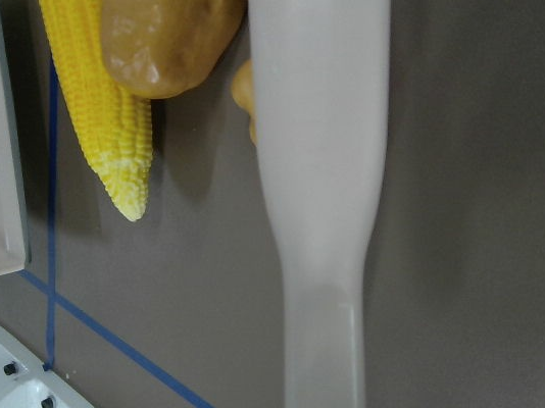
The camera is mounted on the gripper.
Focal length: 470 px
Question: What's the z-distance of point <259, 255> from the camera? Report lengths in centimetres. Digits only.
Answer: 25.9

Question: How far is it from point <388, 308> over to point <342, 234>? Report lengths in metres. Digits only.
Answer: 0.111

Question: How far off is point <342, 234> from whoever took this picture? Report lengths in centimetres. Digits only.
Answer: 12.4

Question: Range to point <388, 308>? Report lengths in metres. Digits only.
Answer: 0.220

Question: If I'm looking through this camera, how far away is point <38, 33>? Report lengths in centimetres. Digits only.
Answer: 33.6

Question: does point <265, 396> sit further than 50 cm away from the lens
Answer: no

